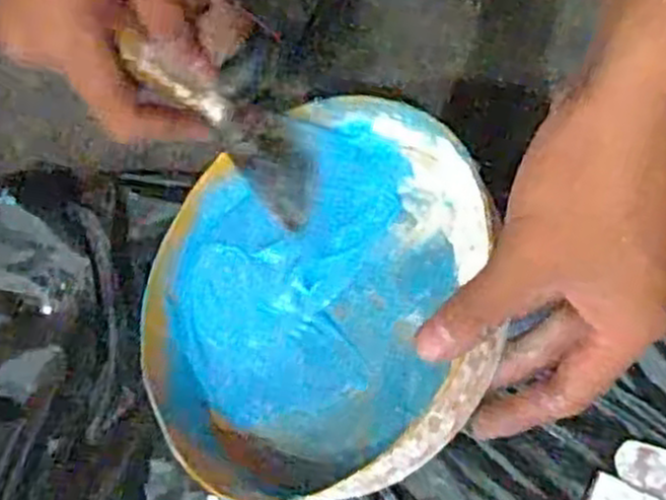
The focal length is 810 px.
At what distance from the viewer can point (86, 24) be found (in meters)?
0.33

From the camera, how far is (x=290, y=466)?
402mm

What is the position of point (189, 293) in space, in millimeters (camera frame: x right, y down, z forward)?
(-79, 24, 442)

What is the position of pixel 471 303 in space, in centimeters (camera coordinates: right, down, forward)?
(5.3, 2.0, 30.6)

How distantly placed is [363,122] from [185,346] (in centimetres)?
15.4

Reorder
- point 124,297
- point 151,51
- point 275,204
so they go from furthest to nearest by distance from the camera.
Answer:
1. point 124,297
2. point 275,204
3. point 151,51

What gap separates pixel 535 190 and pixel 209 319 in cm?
21.3

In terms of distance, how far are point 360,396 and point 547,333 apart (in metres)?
0.10

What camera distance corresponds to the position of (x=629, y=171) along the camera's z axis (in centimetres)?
26.6

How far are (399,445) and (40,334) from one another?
9.00 inches

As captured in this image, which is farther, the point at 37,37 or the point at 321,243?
the point at 321,243

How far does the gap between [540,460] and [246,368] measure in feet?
0.55

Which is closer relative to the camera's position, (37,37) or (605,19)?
(605,19)

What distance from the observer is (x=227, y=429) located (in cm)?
41.8

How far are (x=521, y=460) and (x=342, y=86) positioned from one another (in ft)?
0.81

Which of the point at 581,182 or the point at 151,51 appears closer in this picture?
the point at 581,182

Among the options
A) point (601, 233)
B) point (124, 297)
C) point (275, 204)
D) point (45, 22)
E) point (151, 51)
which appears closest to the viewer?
point (601, 233)

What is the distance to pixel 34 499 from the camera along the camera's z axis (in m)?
0.43

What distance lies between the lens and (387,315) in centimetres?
40.4

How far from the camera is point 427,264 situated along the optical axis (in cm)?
40.1

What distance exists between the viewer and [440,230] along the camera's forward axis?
40.2 centimetres

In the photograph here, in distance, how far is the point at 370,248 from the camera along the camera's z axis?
1.389 feet

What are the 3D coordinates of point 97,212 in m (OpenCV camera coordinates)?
(-0.133, -0.021, 0.457)
